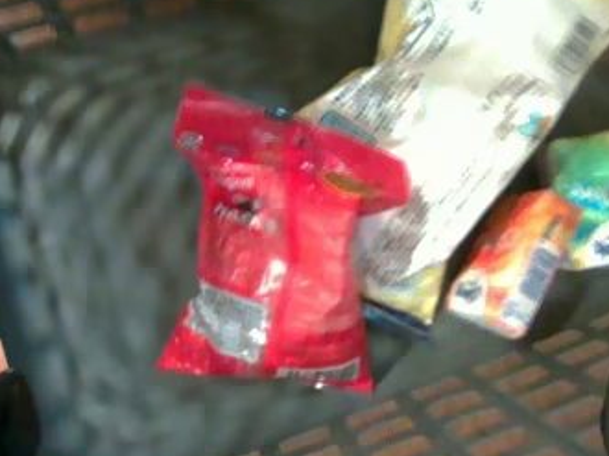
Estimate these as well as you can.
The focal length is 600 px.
Relative to the camera, the packet at pixel [517, 253] sits at a depth of 30 cm.
Relative to the end effector, the packet at pixel [517, 253] falls on the right.
